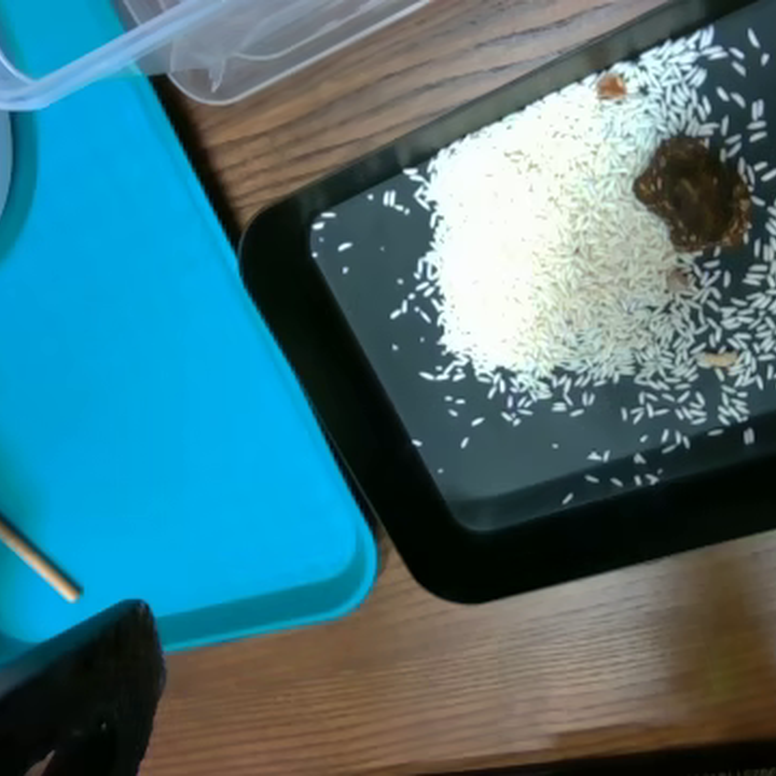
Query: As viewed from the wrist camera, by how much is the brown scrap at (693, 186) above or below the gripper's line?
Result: up 1.3 inches
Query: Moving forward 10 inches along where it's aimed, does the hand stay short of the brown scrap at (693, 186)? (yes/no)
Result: no
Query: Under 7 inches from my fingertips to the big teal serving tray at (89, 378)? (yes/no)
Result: no
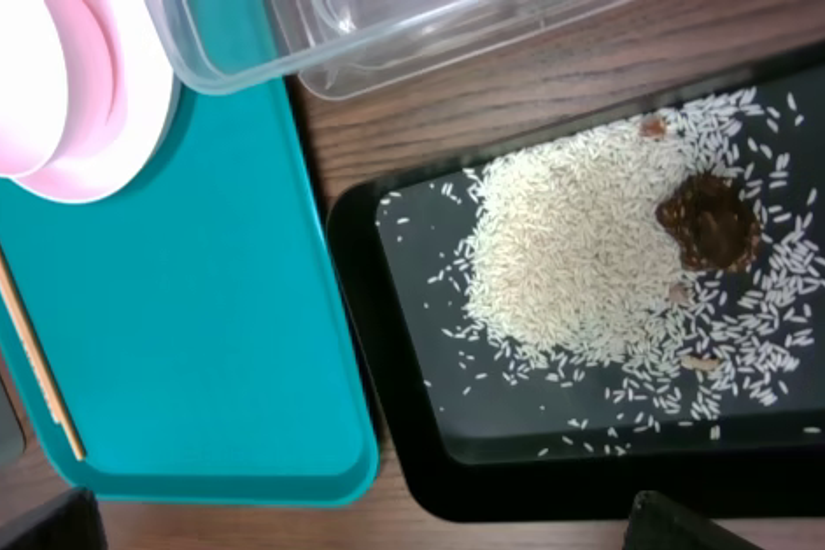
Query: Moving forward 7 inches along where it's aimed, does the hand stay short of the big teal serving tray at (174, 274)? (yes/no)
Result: yes
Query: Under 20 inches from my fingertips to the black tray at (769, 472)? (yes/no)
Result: yes
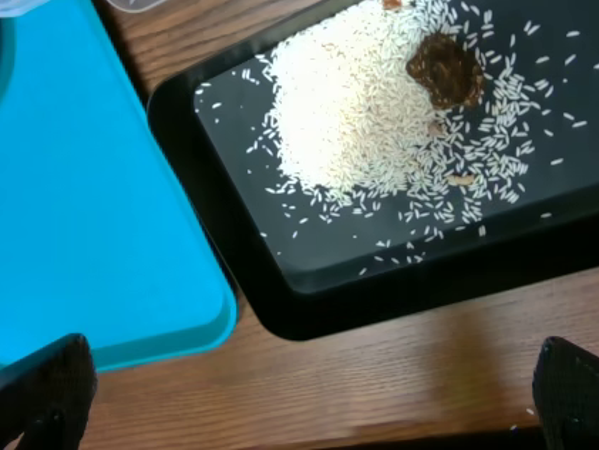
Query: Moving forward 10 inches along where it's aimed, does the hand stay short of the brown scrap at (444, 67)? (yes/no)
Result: no
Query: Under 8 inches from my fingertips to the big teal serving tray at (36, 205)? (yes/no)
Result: no
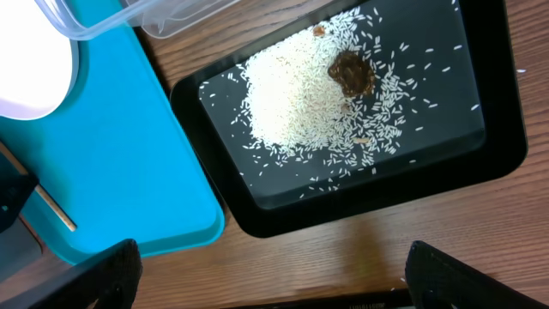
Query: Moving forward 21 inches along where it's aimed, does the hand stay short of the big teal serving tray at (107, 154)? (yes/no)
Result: no
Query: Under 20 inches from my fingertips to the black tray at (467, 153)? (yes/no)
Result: yes
